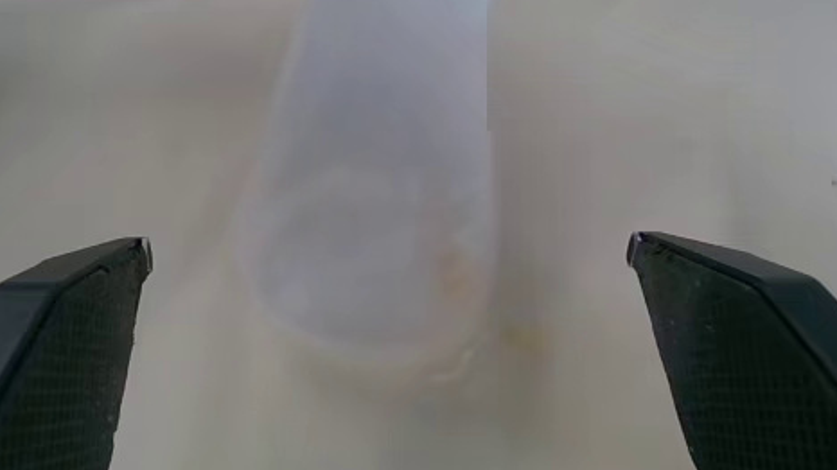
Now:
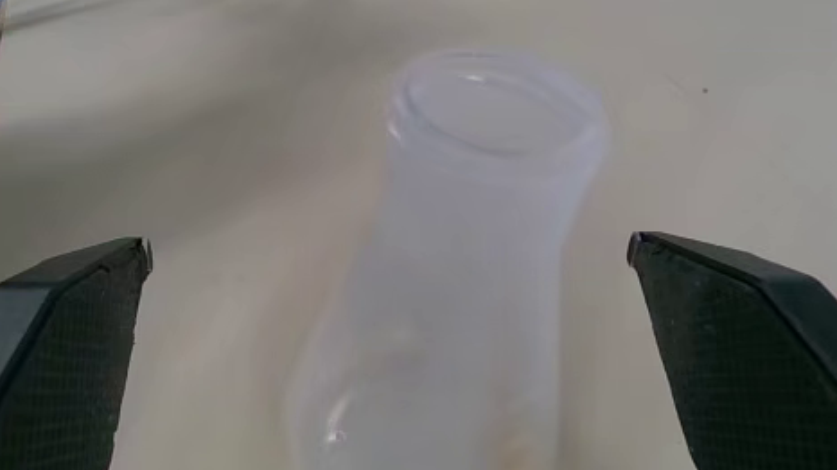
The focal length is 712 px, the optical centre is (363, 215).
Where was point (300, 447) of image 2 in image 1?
[251, 286]
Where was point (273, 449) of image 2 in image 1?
[225, 290]
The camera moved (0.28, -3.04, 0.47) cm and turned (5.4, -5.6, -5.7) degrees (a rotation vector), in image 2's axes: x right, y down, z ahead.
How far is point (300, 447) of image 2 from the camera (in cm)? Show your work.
Match in image 1: (251, 286)
Lens distortion: small
Without the rotation = (251, 286) rotated by (-5.4, 5.6, 5.7) degrees = (311, 345)
Shift in y = 345 - 447 = -102 px
Pixels from centre = 345 - 215 = 130 px
Depth = (focal length · move down - pixels from centre · move ahead) / shift = (712 · (-3.04) - 130 · 0.47) / (-102) = (-2164.48 - 61.1) / (-102) = -2225.58 / (-102) = 21.8 cm
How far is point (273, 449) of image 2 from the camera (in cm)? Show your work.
Match in image 1: (225, 290)
Lens distortion: small
Without the rotation = (225, 290) rotated by (-5.4, 5.6, 5.7) degrees = (285, 346)
Shift in y = 346 - 449 = -103 px
Pixels from centre = 346 - 215 = 131 px
Depth = (focal length · move down - pixels from centre · move ahead) / shift = (712 · (-3.04) - 131 · 0.47) / (-103) = (-2164.48 - 61.57) / (-103) = -2226.05 / (-103) = 21.6 cm
